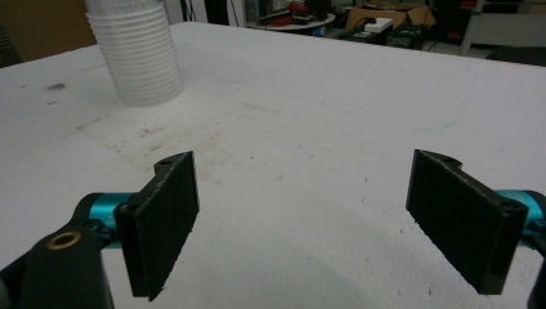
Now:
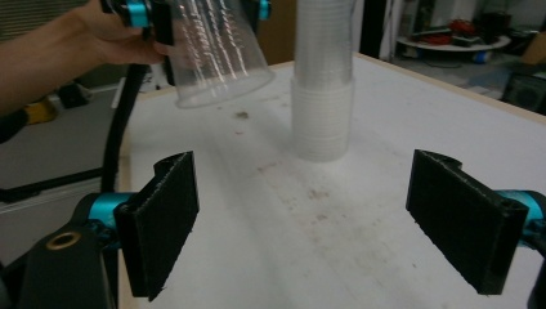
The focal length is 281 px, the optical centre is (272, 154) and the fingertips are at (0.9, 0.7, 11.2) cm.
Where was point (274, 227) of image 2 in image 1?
[98, 171]
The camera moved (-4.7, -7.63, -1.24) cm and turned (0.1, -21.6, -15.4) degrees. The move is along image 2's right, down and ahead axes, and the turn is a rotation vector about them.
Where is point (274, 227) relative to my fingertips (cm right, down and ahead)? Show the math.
Match in image 1: (98, 171)
Lens distortion: small
With the camera's turn undone = (98, 171) rotated by (-0.1, 21.6, 15.4) degrees = (222, 142)
Disparity in y = 142 - 227 = -85 px
Pixels from centre = 142 - 154 = -12 px
Depth = (focal length × move down - pixels from centre × move ahead) / disparity = (281 × (-7.63) - (-12) × (-1.24)) / (-85) = (-2144.03 - 14.88) / (-85) = -2158.91 / (-85) = 25.4 cm
Right of the camera = (x - centre x) × depth / focal length = (274 - 272) × 25.4 / 281 = 0.2 cm
Down from the camera = (y - centre y) × depth / focal length = (227 - 154) × 25.4 / 281 = 6.6 cm
Offset = (right, down, depth) - fingertips = (0.2, 6.6, 25.4) - (0.9, 0.7, 11.2) = (-0.7, 5.9, 14.2) cm
Between the fingers? no
